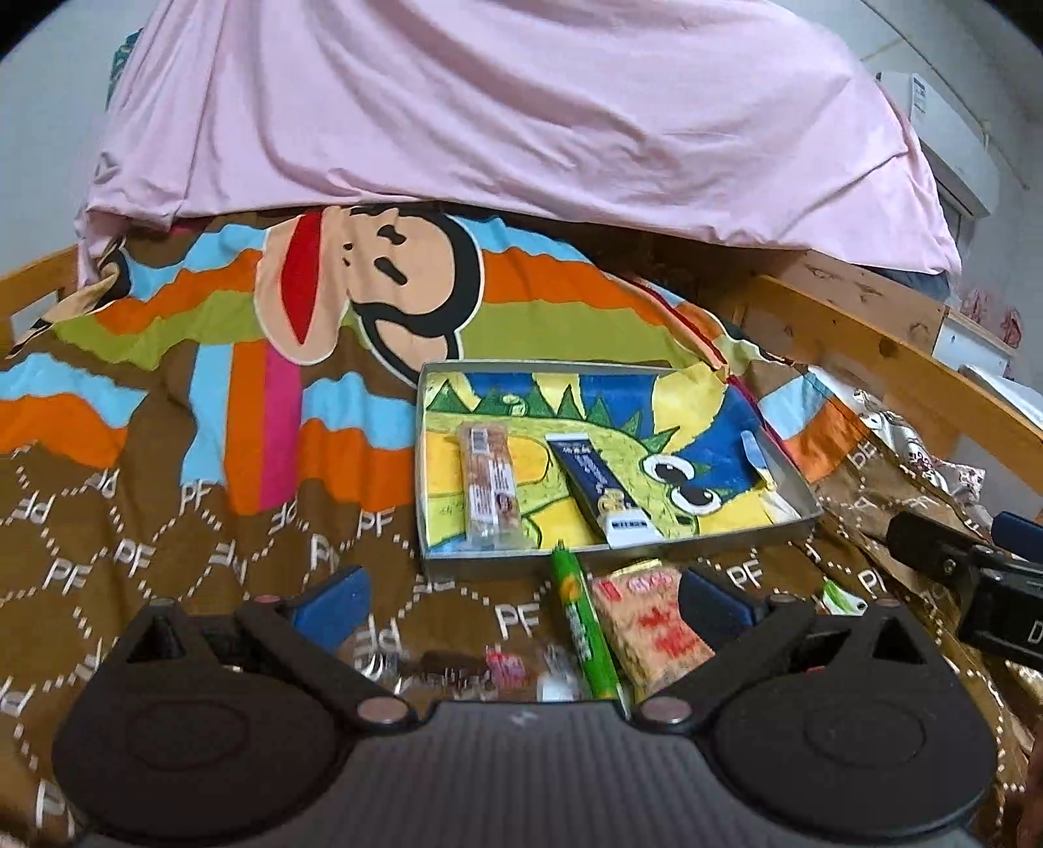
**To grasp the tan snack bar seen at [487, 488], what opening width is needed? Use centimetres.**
3.9 cm.

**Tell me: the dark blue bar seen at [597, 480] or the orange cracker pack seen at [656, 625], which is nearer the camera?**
The orange cracker pack.

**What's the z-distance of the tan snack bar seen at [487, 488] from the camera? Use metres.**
0.366 m.

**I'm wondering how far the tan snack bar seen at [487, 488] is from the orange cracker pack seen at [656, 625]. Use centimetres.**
16.2 cm.

